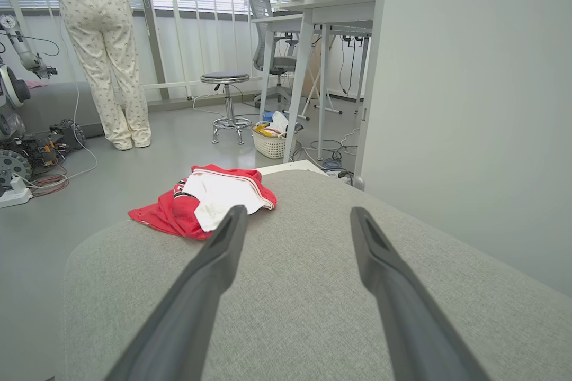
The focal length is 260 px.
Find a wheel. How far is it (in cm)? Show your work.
Pixel: (1, 163)
Edges: (3, 150), (3, 186)
Size in pixels = 186 - 150 = 36 px
Physical size ≈ 17.9 cm
Depth = focal length · physical size / size in pixels = 260 · 17.9 / 36 = 129.3 cm
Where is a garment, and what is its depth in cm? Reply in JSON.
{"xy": [97, 19], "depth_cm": 123.3}
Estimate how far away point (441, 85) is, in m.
0.542
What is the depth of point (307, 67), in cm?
255.9
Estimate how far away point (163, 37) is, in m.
2.491
